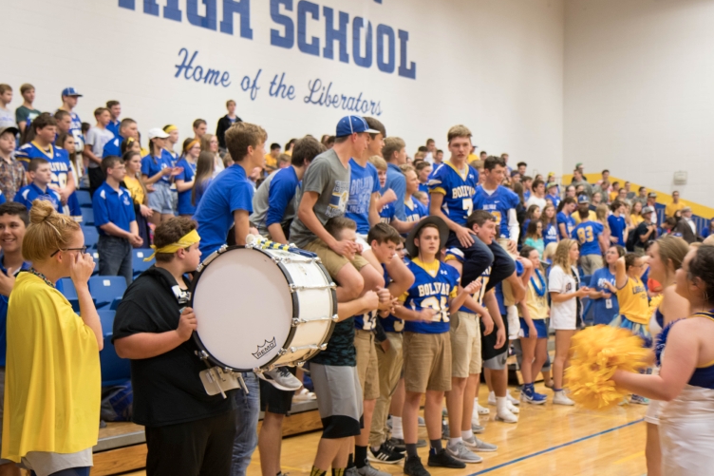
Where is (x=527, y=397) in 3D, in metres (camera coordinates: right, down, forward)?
(1.89, 1.77, 8.69)

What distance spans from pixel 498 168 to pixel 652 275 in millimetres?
3052

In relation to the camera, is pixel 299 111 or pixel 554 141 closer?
pixel 299 111

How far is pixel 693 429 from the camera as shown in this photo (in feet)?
9.94

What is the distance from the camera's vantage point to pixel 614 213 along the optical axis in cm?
1777

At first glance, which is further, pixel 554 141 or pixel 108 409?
pixel 554 141

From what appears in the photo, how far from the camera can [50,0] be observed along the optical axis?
1168 cm

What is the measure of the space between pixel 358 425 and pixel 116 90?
9.35m

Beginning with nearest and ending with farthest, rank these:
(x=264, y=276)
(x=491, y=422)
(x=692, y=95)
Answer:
(x=264, y=276) → (x=491, y=422) → (x=692, y=95)

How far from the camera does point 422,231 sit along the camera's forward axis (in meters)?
5.92

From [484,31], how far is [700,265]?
19.1 metres

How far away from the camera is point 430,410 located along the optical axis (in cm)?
590

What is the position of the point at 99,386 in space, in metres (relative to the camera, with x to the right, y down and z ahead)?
(-1.05, 0.60, 3.21)

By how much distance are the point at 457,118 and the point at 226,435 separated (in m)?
17.1

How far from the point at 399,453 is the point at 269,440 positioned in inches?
59.3

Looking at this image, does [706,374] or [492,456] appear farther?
[492,456]

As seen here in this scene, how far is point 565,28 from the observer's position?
82.5 feet

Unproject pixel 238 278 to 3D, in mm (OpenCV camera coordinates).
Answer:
(-561, 194, 3739)

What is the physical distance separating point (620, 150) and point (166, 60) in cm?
1563

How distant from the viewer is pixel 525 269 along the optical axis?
330 inches

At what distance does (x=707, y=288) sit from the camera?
3117 millimetres

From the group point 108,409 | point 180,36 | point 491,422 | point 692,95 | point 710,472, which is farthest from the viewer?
point 692,95

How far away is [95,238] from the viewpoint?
29.5 feet
